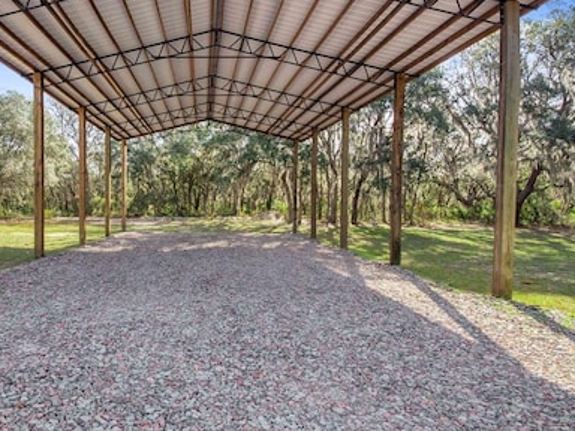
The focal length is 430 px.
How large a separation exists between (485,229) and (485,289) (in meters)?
17.1

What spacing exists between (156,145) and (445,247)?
2207 centimetres

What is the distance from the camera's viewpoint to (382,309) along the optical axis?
6.59 m

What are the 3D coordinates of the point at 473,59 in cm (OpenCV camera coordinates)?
(936, -805, 2262)

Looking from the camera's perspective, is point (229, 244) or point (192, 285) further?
point (229, 244)

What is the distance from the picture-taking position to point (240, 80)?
45.7 ft

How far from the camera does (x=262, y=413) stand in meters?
3.28

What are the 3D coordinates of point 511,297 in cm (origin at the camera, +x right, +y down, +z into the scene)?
(356, 129, 760)

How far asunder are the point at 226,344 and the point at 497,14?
730cm

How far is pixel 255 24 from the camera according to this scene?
963 cm

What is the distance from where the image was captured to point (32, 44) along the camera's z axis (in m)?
8.45

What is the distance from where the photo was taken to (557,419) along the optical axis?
360 cm

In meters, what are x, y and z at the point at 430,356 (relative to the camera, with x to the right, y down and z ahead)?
(1.43, 1.44, 4.77)

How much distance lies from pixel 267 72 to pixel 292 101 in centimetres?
259

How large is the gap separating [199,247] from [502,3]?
32.0ft

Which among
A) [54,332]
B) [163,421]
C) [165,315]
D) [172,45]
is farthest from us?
[172,45]

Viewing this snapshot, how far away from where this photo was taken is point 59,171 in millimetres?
25462

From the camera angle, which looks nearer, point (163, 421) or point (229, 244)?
point (163, 421)

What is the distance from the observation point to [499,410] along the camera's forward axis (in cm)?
367

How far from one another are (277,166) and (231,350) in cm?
2495

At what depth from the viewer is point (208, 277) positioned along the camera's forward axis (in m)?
8.39

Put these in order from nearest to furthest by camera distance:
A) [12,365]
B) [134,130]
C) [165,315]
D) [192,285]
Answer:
[12,365], [165,315], [192,285], [134,130]

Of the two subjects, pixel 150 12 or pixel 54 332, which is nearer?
pixel 54 332
